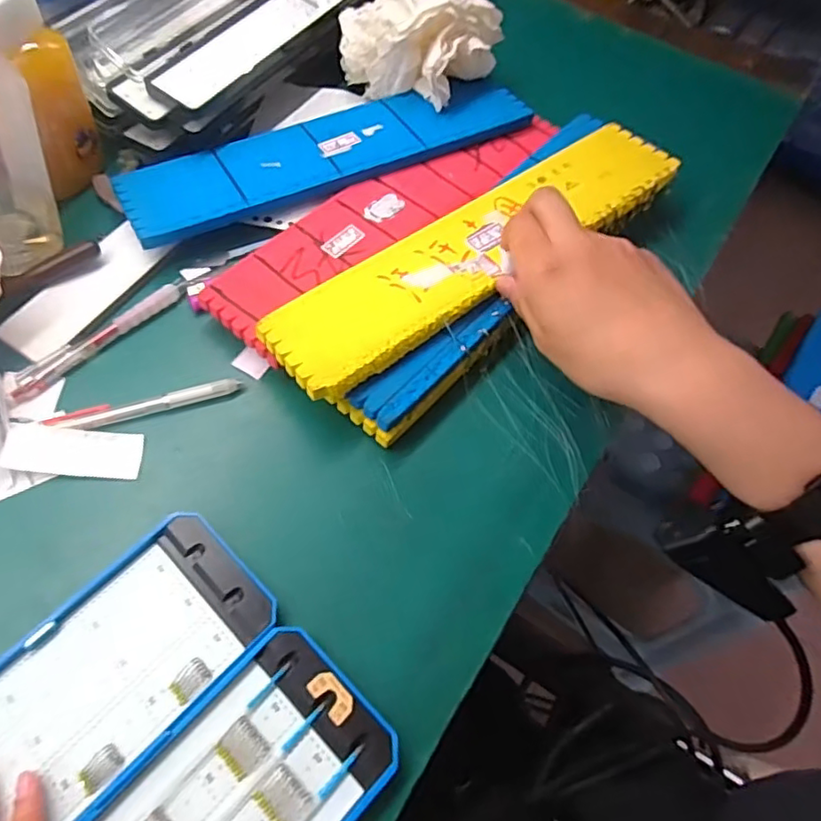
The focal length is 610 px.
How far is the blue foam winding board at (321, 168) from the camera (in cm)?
49.0
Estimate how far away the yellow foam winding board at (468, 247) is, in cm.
43.1
